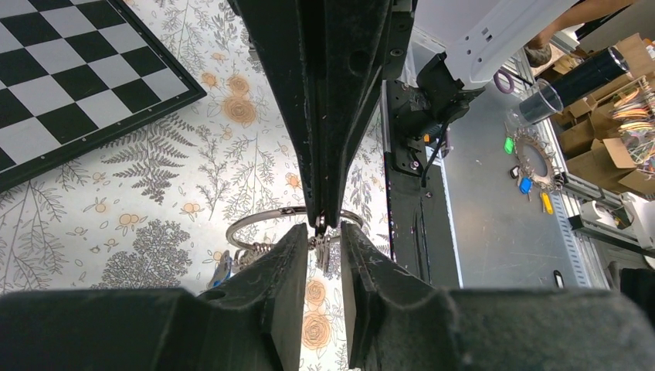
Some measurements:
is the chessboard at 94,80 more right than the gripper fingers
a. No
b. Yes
a
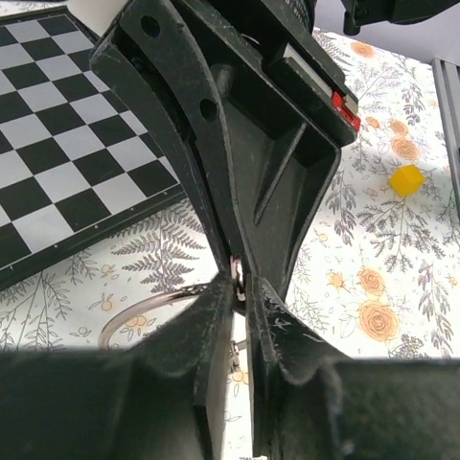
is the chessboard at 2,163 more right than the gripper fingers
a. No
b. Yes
a
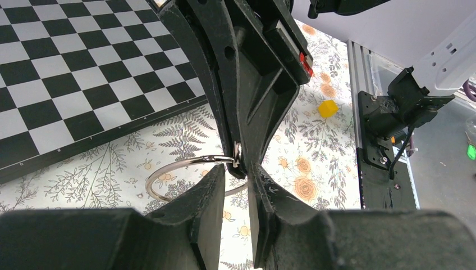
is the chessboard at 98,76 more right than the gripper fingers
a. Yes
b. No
b
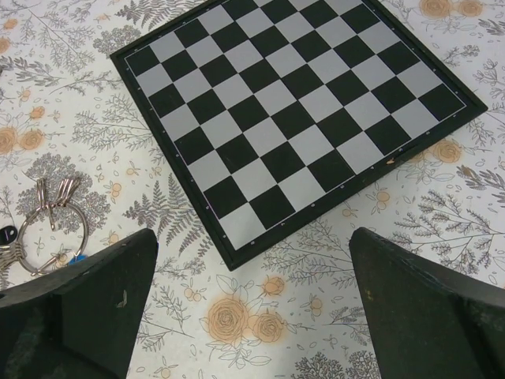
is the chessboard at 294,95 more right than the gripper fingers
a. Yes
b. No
a
